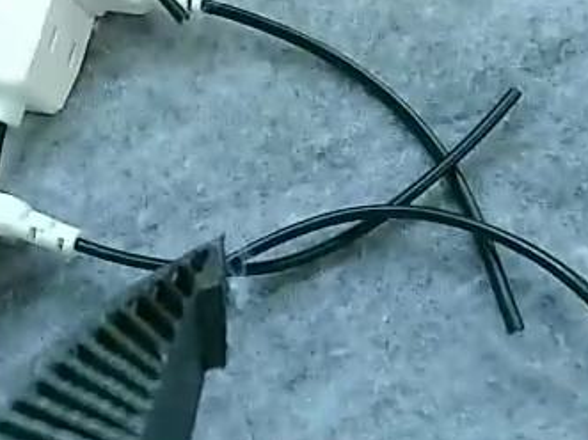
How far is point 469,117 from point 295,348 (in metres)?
0.07

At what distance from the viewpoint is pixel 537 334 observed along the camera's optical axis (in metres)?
0.19

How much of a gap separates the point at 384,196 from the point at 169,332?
98 mm

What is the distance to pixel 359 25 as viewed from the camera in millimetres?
206

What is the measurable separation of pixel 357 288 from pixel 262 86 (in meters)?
0.06

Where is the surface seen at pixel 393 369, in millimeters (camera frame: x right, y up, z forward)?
(23, -34, 190)

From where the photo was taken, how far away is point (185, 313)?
11.3 cm

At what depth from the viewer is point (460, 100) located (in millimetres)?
199

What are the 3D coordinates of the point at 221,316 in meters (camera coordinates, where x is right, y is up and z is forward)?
(-0.011, -0.014, 0.121)

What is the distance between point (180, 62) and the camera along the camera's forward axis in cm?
21.0

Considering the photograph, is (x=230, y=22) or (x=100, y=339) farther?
(x=230, y=22)

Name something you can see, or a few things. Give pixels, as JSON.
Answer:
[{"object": "crossed black cables", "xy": [443, 167]}]

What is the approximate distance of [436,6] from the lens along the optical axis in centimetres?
20.4

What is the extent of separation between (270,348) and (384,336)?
2.7cm

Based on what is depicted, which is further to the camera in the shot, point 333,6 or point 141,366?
point 333,6

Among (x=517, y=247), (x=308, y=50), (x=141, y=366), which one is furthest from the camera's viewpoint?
(x=308, y=50)

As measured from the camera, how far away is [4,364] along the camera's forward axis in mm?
202

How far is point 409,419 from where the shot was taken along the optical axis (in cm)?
18.7
